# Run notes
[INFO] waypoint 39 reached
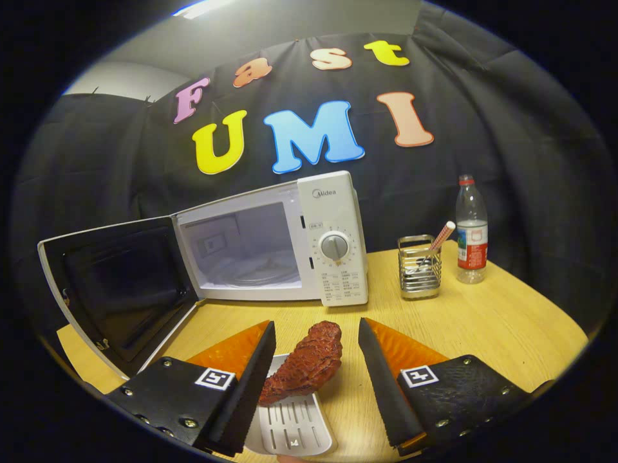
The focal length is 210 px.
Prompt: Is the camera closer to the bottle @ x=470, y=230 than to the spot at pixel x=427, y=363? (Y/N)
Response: N

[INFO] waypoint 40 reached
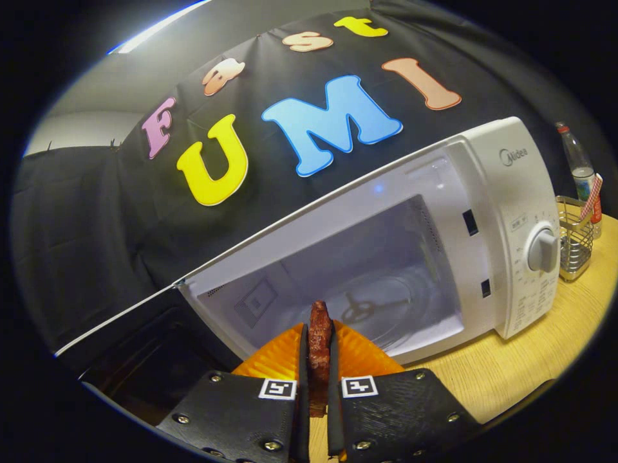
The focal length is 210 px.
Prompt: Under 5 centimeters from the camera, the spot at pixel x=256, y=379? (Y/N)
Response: N

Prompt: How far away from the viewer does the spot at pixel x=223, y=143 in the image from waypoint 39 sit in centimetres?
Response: Around 77.9 centimeters.

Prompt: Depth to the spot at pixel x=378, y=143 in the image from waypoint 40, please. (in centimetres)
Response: It's 48.8 centimeters away.

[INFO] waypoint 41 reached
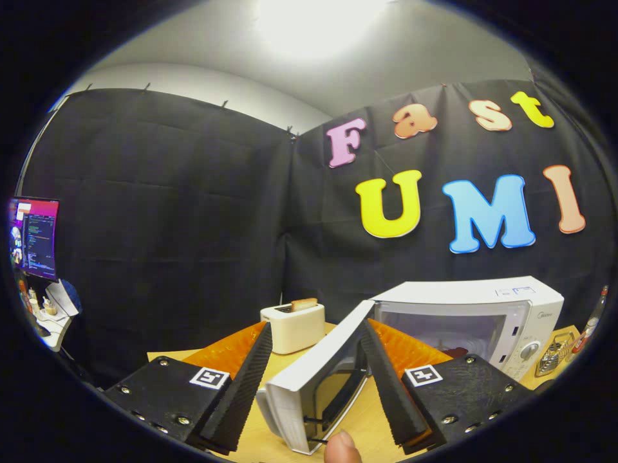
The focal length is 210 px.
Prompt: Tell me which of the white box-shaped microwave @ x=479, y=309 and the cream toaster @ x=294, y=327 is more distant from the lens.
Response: The more distant is the cream toaster.

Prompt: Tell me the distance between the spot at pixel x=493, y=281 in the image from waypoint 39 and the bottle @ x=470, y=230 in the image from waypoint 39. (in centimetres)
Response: About 10.9 centimeters.

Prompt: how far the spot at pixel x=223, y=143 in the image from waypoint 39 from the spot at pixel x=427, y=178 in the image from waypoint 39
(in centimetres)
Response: Roughly 81.7 centimeters.

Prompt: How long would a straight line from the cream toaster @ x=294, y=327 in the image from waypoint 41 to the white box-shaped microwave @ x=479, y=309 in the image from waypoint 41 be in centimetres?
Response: roughly 46.9 centimeters

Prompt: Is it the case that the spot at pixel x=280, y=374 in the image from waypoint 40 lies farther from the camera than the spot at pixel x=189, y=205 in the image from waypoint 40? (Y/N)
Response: N

